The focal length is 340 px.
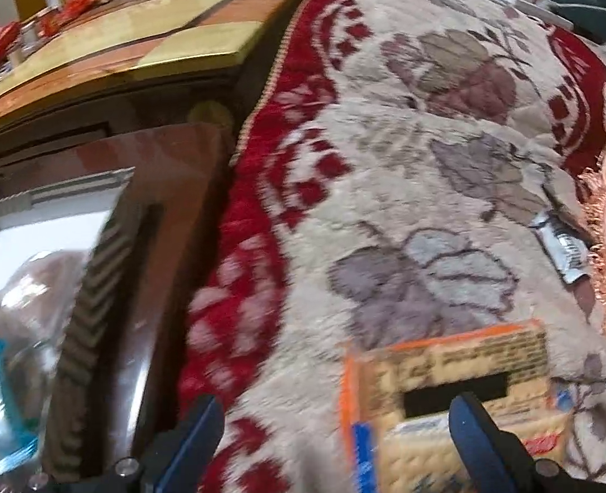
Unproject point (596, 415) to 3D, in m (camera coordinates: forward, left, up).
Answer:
(0.149, -0.204, -0.109)

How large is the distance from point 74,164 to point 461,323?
387 mm

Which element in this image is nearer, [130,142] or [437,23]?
[130,142]

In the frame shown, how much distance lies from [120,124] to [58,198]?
1.239 feet

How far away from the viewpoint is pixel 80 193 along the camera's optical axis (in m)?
0.234

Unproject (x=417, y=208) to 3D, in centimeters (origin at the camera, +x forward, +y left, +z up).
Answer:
(24.8, -8.6, 3.1)

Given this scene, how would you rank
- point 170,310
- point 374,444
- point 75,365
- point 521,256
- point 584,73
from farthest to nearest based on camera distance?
point 584,73
point 521,256
point 170,310
point 75,365
point 374,444

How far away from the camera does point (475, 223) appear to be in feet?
0.790

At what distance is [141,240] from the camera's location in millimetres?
228

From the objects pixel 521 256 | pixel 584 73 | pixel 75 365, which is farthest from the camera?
pixel 584 73

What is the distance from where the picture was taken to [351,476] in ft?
0.466

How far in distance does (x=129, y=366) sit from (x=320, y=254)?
14.0 cm

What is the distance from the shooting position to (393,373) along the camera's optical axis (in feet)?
0.469

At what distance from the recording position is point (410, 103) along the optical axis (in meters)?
0.369

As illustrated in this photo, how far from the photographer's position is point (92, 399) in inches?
6.26

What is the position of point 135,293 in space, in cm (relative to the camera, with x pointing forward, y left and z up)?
(20.2, 11.0, -2.6)

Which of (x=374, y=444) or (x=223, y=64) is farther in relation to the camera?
(x=223, y=64)

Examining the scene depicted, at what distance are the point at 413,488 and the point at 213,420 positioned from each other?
92mm

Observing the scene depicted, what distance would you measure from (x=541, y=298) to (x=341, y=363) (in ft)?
0.521

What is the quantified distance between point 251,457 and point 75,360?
0.368 ft

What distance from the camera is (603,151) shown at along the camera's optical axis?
327 millimetres

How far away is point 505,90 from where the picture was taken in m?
0.342

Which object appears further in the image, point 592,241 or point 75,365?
point 592,241
